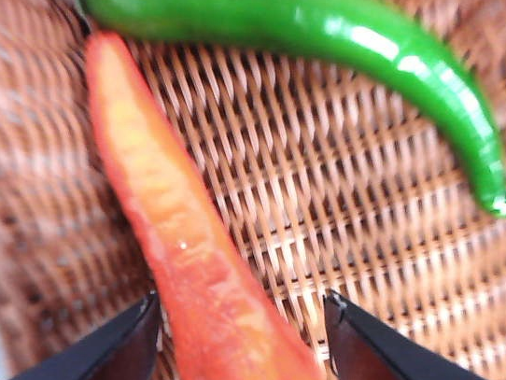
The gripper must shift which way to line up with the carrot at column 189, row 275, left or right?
left
